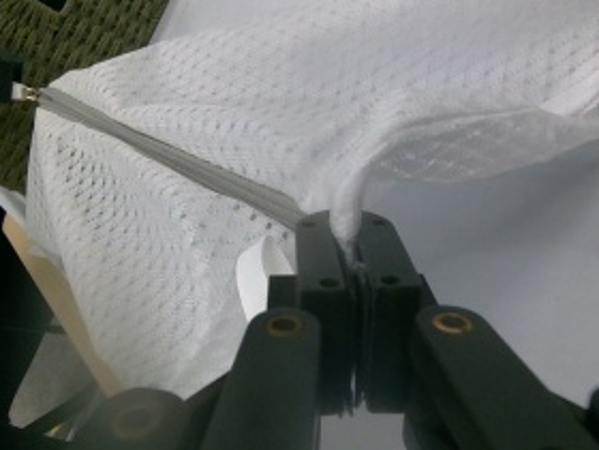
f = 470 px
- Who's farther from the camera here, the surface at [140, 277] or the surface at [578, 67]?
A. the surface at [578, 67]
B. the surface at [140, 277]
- B.
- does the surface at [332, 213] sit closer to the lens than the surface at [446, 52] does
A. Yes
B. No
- A.
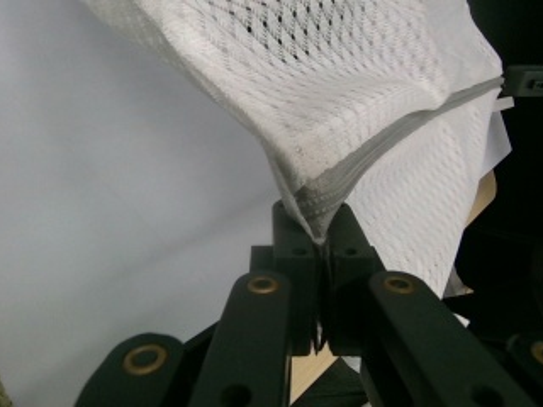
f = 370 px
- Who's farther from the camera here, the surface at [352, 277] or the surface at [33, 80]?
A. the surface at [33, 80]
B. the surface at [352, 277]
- A.
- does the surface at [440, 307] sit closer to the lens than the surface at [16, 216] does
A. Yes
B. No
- A.
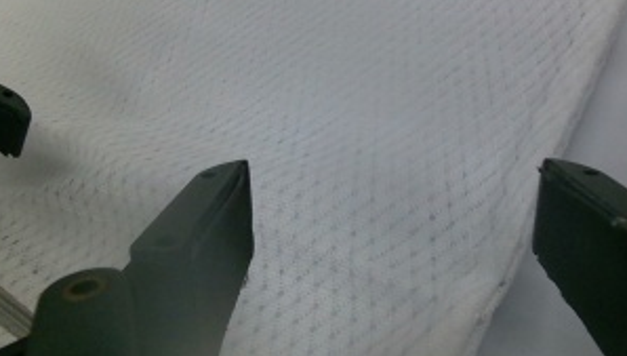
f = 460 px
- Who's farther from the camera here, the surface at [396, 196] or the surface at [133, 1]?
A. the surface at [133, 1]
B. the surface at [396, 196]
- A.
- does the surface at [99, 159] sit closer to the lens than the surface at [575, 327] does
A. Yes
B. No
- B.
